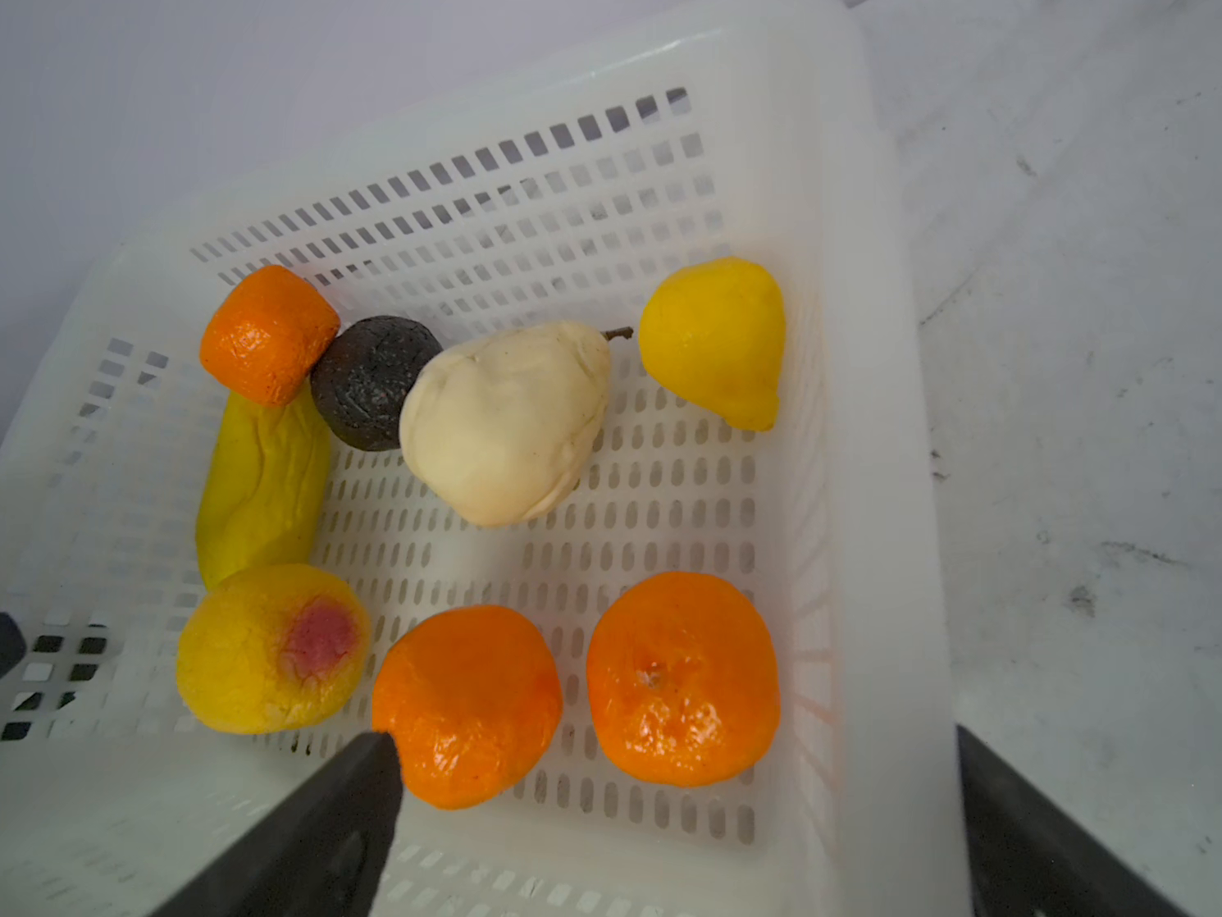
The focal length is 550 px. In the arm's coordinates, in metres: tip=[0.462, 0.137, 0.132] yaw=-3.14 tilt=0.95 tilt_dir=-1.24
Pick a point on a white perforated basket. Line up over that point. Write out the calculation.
White perforated basket: pixel (687, 143)
Where the gripper would land: (743, 735)
Offset right in the image ≈ 0.001 m
Offset up in the image ≈ 0.171 m
Image right, in the arm's axes = (cos(yaw), sin(yaw)) = (cos(-3.14), sin(-3.14)) = (-1.000, -0.002)
Image up, in the arm's axes = (-sin(yaw), cos(yaw)) = (0.002, -1.000)
Move = offset right · image right + offset up · image up = 0.001 · (-1.000, -0.002) + 0.171 · (0.002, -1.000) = (-0.001, -0.171) m
Goal = tip + move = (0.462, 0.137) + (-0.001, -0.171) = (0.461, -0.034) m
Length of the move = √((-0.001)² + (-0.171)²) = 0.171 m
Already lined up (within 0.02 m)? 0.171 ≥ 0.02, so no
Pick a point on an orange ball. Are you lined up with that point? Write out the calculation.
Orange ball: pixel (681, 663)
Where the gripper would land: (743, 735)
Offset right in the image ≈ -0.014 m
Offset up in the image ≈ 0.017 m
Image right, in the arm's axes = (cos(yaw), sin(yaw)) = (cos(-3.14), sin(-3.14)) = (-1.000, -0.002)
Image up, in the arm's axes = (-sin(yaw), cos(yaw)) = (0.002, -1.000)
Move = offset right · image right + offset up · image up = -0.014 · (-1.000, -0.002) + 0.017 · (0.002, -1.000) = (0.014, -0.017) m
Goal = tip + move = (0.462, 0.137) + (0.014, -0.017) = (0.476, 0.120) m
Length of the move = √(0.014² + (-0.017)²) = 0.022 m
Lined up (within 0.02 m)? 0.022 ≥ 0.02, so no
